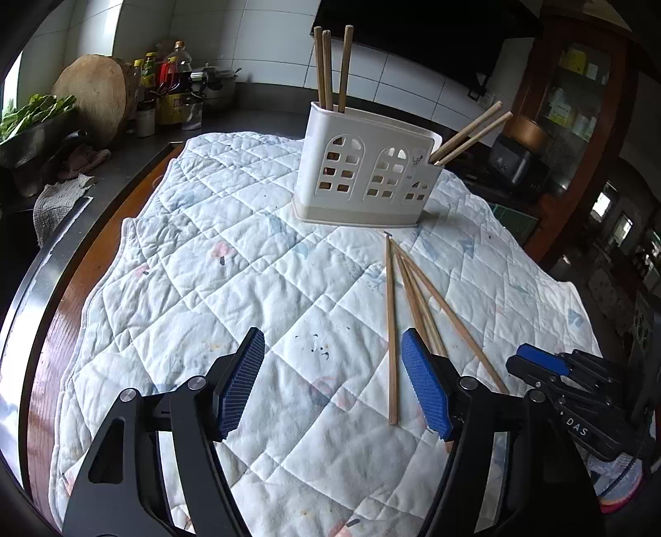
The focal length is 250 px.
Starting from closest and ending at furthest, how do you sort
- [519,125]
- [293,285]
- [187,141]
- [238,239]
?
1. [293,285]
2. [238,239]
3. [187,141]
4. [519,125]

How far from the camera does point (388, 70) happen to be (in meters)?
0.878

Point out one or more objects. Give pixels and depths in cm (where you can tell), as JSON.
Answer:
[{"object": "white holder", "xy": [364, 182], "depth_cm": 29.4}, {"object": "quilted cloth", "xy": [198, 281], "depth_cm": 21.6}, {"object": "counter", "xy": [118, 180]}]

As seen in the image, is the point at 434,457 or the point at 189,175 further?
the point at 189,175

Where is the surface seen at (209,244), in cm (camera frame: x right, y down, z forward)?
(-13.4, -2.4, 25.2)

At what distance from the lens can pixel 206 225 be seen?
27.4cm

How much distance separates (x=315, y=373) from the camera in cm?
18.1

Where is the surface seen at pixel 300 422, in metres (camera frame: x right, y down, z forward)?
(-0.023, 0.106, 0.150)

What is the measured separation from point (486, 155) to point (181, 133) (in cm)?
153.2

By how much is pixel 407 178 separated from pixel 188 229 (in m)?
0.276

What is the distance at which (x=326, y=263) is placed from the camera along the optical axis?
271 mm

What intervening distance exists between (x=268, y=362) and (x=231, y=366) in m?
0.104

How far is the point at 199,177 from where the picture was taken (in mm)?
354

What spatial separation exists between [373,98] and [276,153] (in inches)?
31.63

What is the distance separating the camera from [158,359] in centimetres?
15.3

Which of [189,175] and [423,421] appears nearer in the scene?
[423,421]

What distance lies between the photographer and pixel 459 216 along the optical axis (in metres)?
0.464

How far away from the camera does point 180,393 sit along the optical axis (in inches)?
2.53
